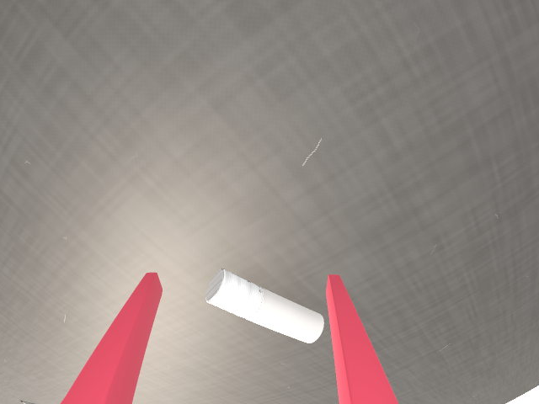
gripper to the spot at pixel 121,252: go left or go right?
left

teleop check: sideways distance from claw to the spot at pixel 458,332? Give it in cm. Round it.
12 to the right

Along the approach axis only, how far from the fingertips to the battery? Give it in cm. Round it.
2

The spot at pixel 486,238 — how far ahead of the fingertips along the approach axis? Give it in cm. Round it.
3

